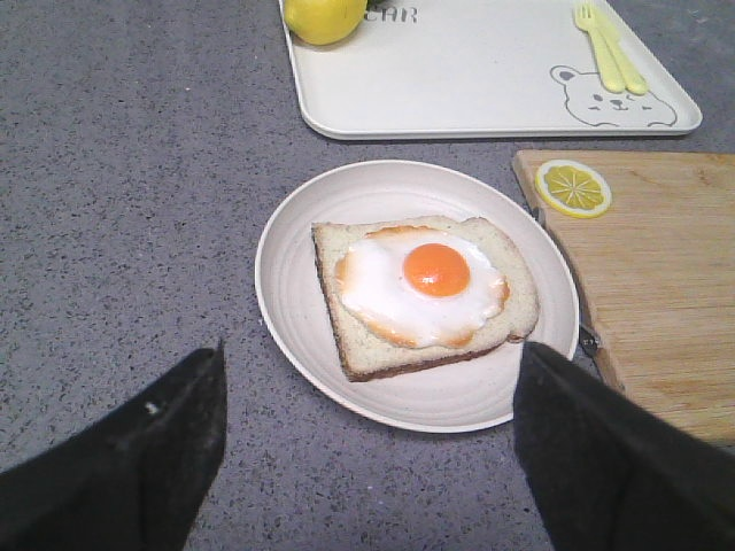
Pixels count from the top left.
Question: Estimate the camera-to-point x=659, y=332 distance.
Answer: 359 mm.

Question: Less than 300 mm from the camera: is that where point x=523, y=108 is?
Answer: No.

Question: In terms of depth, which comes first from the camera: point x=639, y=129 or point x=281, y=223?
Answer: Point x=281, y=223.

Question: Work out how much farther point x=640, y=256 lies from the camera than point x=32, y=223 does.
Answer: 58 mm.

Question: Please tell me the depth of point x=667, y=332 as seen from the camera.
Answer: 360 mm.

